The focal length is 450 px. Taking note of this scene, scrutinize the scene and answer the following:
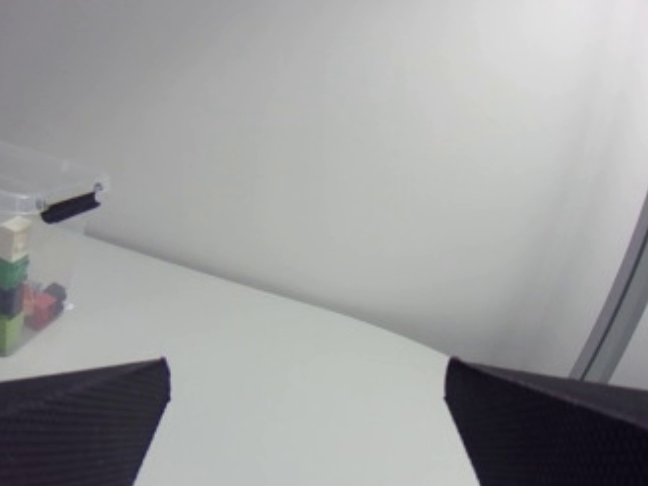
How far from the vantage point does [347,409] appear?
50.4 cm

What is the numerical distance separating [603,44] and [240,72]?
0.705 meters

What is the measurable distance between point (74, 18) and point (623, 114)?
107.9 centimetres

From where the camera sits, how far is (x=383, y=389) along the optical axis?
576mm

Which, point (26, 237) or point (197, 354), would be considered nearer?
point (26, 237)

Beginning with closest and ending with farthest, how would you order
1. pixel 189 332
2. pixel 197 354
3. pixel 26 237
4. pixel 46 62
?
pixel 26 237
pixel 197 354
pixel 189 332
pixel 46 62

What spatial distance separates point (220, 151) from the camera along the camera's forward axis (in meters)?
0.742

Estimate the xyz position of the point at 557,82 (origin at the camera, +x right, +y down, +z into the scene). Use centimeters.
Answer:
(44.1, -30.4, 73.1)

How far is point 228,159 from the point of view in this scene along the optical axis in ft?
2.448

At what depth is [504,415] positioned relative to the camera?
8.4 cm

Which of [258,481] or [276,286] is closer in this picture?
[258,481]

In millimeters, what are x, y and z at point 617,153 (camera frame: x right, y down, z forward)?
(598, -185, 768)

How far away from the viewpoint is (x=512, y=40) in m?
0.709

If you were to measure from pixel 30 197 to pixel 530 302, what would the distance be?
2.803 ft

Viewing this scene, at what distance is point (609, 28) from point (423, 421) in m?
0.817

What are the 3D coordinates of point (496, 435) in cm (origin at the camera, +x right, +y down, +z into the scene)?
(3.8, 4.1, 8.6)

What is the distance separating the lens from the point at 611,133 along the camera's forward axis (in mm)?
757

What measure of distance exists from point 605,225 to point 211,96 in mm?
804

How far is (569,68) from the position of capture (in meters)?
0.724

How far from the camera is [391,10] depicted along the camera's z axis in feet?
2.269

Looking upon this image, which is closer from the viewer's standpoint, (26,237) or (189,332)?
(26,237)

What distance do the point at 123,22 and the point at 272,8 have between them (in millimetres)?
265

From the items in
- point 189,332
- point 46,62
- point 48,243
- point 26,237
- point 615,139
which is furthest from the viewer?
point 615,139
